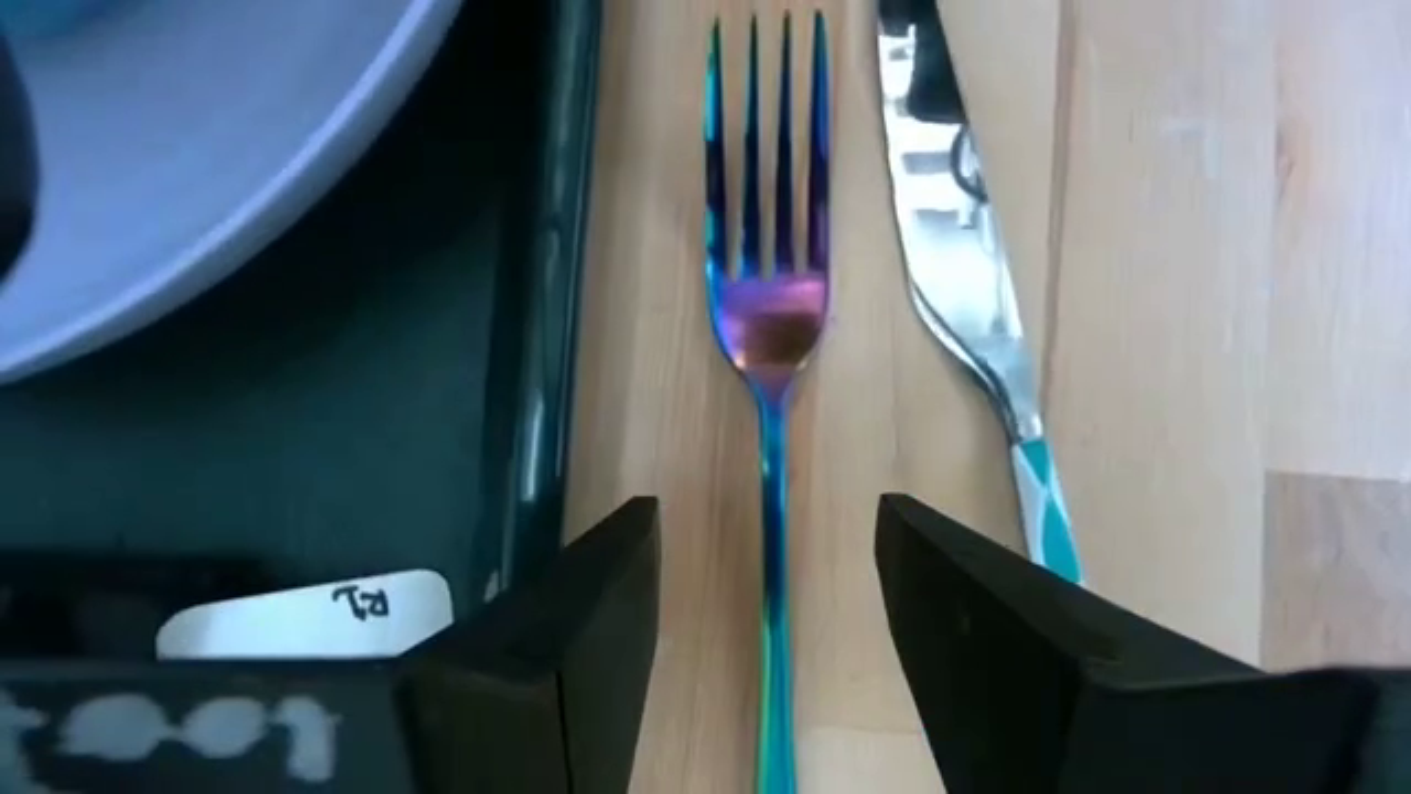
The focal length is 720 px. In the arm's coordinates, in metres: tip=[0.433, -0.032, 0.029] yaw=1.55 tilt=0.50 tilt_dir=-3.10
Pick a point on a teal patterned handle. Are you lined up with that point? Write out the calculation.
Teal patterned handle: at (1046, 508)
Spot straight below the gripper: (768, 525)
Offset right in the picture ~ 0.053 m
Offset up in the picture ~ 0.003 m
Picture right, in the arm's axes = (cos(yaw), sin(yaw)) = (cos(1.55), sin(1.55)) = (0.021, 1.000)
Picture up, in the arm's axes = (-sin(yaw), cos(yaw)) = (-1.000, 0.021)
Move = offset right * picture right + offset up * picture up = 0.053 * (0.021, 1.000) + 0.003 * (-1.000, 0.021) = (-0.002, 0.053) m
New position = tip + move = (0.433, -0.032) + (-0.002, 0.053) = (0.431, 0.021) m
Distance to move = sqrt((-0.002)**2 + 0.053**2) = 0.053 m
Lined up (within 0.02 m)? 0.053 >= 0.02, so no
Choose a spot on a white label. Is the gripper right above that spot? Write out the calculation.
White label: at (309, 607)
Spot straight below the gripper: (768, 525)
Offset right in the picture ~ -0.086 m
Offset up in the picture ~ -0.015 m
Picture right, in the arm's axes = (cos(yaw), sin(yaw)) = (cos(1.55), sin(1.55)) = (0.021, 1.000)
Picture up, in the arm's axes = (-sin(yaw), cos(yaw)) = (-1.000, 0.021)
Move = offset right * picture right + offset up * picture up = -0.086 * (0.021, 1.000) + (-0.015) * (-1.000, 0.021) = (0.013, -0.086) m
New position = tip + move = (0.433, -0.032) + (0.013, -0.086) = (0.446, -0.118) m
Distance to move = sqrt(0.013**2 + (-0.086)**2) = 0.087 m
Lined up (within 0.02 m)? 0.087 >= 0.02, so no
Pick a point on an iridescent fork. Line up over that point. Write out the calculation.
Iridescent fork: at (768, 309)
Spot straight below the gripper: (768, 525)
Offset right in the picture ~ 0.001 m
Offset up in the picture ~ 0.043 m
Picture right, in the arm's axes = (cos(yaw), sin(yaw)) = (cos(1.55), sin(1.55)) = (0.021, 1.000)
Picture up, in the arm's axes = (-sin(yaw), cos(yaw)) = (-1.000, 0.021)
Move = offset right * picture right + offset up * picture up = 0.001 * (0.021, 1.000) + 0.043 * (-1.000, 0.021) = (-0.043, 0.002) m
New position = tip + move = (0.433, -0.032) + (-0.043, 0.002) = (0.390, -0.030) m
Distance to move = sqrt((-0.043)**2 + 0.002**2) = 0.043 m
Already lined up (within 0.02 m)? 0.043 >= 0.02, so no
